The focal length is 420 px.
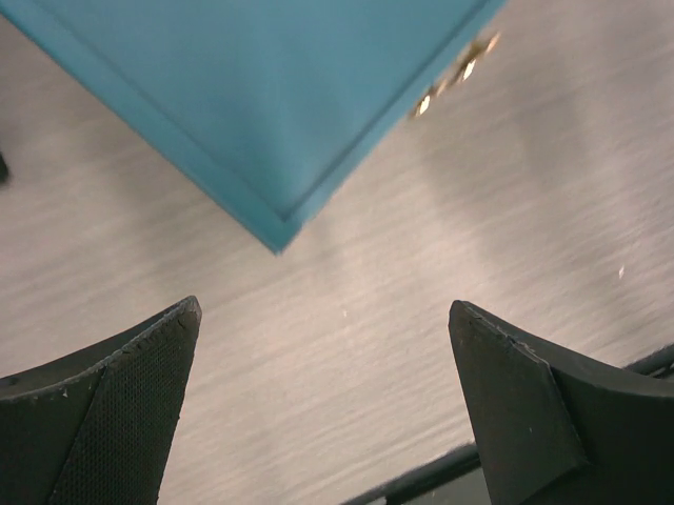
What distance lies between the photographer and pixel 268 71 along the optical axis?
0.202 metres

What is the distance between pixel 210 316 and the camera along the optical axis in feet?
1.201

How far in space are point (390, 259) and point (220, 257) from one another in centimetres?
15.2

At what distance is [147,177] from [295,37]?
0.679ft

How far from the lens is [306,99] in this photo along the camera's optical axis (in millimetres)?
205

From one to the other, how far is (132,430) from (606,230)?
0.449 metres

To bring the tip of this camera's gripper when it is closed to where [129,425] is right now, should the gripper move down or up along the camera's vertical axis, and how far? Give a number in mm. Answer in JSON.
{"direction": "down", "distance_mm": 22}

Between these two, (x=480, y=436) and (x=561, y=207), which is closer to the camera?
(x=480, y=436)

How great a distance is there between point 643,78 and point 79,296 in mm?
562

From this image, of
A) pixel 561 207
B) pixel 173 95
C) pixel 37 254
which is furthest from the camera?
pixel 561 207

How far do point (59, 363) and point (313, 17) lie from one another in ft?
0.615

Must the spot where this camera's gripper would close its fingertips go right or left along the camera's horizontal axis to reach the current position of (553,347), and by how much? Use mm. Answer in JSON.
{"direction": "right", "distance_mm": 56}

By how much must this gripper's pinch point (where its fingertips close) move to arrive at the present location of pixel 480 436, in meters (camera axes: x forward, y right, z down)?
(-0.028, 0.046, 0.036)

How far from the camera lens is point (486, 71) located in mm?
378

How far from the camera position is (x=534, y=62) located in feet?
1.257

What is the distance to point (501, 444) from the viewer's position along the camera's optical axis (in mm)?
107

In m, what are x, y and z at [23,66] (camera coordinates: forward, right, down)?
(0.330, -0.253, -0.152)

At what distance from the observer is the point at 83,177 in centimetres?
34.3

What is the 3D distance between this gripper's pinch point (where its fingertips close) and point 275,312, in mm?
233

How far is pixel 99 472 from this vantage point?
84mm

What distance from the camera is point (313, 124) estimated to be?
207 millimetres

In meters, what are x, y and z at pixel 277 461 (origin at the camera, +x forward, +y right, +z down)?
(0.386, -0.057, 0.194)

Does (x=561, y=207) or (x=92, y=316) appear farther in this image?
(x=561, y=207)

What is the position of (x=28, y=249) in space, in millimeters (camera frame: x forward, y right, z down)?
(342, -258, -4)

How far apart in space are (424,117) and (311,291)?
189mm

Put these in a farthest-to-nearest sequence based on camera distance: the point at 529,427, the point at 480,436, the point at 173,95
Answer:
the point at 173,95 → the point at 480,436 → the point at 529,427

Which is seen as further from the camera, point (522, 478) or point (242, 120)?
point (242, 120)
